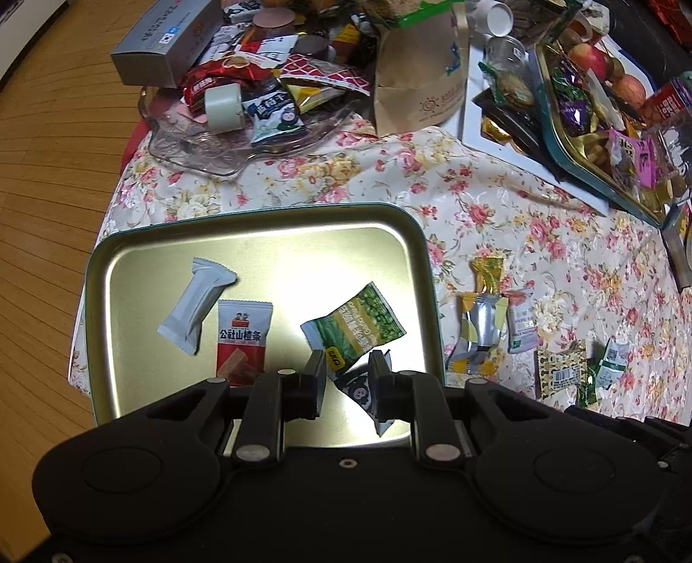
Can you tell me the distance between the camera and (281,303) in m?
0.260

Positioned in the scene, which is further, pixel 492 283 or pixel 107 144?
pixel 107 144

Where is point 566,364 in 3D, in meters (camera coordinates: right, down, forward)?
(0.219, 0.083, 0.264)

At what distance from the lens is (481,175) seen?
0.281 m

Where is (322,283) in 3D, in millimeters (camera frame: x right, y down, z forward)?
(-22, 2, 267)

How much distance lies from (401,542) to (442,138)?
31.7cm

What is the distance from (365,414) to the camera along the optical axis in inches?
9.87

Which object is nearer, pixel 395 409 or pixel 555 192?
pixel 395 409

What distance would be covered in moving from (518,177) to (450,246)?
10.6 centimetres

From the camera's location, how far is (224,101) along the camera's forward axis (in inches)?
9.04

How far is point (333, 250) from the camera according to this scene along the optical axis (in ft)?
0.893

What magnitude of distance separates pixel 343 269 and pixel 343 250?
17 mm

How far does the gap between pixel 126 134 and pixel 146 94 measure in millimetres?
478

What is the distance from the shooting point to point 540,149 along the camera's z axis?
0.289 metres

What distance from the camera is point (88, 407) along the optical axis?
18.85 inches

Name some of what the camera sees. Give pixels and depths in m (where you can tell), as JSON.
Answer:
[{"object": "blue-white packet", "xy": [363, 389]}, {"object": "green pea packet", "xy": [357, 327], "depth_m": 0.252}, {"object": "gold metal tray", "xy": [143, 260], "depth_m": 0.249}, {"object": "grey box", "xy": [168, 39], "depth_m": 0.201}, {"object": "red packet", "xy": [242, 338], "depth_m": 0.241}, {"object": "brown paper bag", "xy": [419, 82], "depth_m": 0.244}]

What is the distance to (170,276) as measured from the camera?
0.250 m

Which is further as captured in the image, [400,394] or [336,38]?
[336,38]
